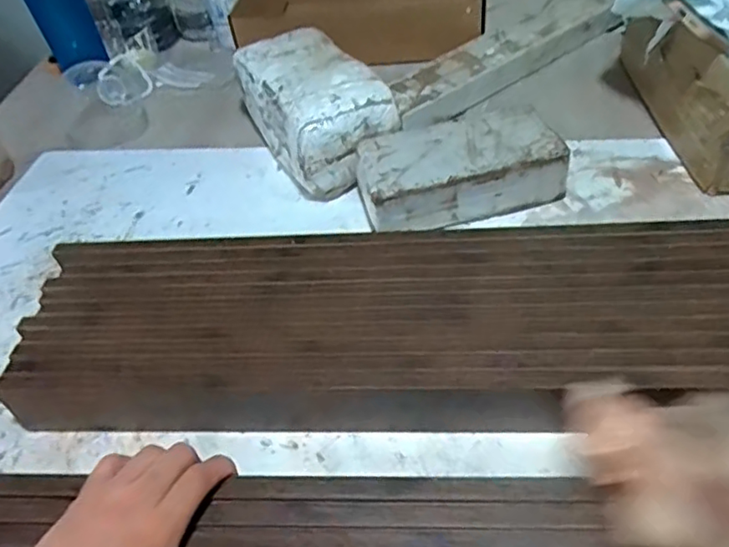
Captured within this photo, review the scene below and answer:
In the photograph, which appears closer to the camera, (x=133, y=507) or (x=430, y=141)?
(x=133, y=507)

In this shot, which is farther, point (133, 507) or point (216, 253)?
point (216, 253)

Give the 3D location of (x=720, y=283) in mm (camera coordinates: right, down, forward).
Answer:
(276, 7, 469)

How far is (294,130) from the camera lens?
2.093 ft

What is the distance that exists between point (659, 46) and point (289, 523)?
0.651 meters

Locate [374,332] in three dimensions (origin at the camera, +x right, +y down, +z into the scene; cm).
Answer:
(0.7, 4.6, 46.7)

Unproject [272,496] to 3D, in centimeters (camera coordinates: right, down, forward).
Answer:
(-5.7, 13.9, 37.7)

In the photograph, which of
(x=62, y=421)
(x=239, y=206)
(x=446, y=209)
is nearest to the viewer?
(x=62, y=421)

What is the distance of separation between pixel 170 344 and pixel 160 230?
0.819 feet

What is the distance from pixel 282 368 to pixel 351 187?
0.304 metres

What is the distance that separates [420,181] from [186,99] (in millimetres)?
519

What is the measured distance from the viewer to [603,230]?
532 mm

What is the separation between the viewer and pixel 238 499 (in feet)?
1.243

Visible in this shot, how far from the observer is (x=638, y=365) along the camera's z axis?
42.8 centimetres

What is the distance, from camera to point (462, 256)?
0.521 m

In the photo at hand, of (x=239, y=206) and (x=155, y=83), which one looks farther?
(x=155, y=83)

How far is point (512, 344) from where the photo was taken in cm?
44.8

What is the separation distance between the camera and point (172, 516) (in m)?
0.352

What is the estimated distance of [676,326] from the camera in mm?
446

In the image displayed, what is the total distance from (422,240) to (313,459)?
0.209 m

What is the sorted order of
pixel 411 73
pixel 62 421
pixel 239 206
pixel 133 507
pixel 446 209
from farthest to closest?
1. pixel 411 73
2. pixel 239 206
3. pixel 446 209
4. pixel 62 421
5. pixel 133 507

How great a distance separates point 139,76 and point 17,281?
0.424 m

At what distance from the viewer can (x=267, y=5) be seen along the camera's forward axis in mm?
1062
